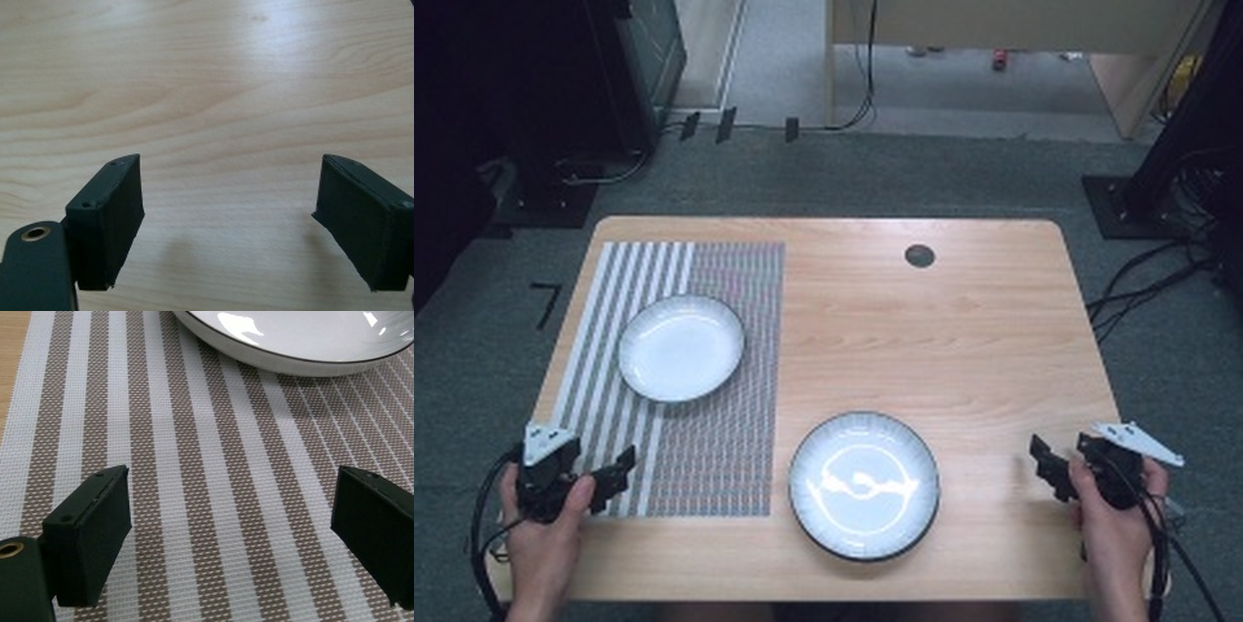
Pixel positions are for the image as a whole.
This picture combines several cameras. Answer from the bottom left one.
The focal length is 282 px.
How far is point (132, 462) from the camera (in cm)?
13.4
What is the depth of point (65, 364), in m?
0.160
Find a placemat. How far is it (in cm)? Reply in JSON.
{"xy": [218, 479], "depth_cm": 13.4}
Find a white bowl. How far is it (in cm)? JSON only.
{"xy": [301, 336], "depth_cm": 20.0}
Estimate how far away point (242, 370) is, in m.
0.175
